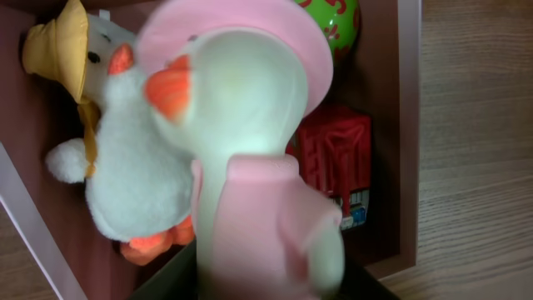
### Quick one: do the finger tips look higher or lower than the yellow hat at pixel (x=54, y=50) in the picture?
lower

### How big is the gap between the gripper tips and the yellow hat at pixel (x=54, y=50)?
5.4in

